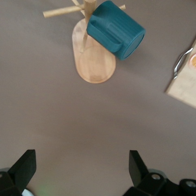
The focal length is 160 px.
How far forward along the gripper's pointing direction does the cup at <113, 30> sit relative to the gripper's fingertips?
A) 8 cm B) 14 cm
B
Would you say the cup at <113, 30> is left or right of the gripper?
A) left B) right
B
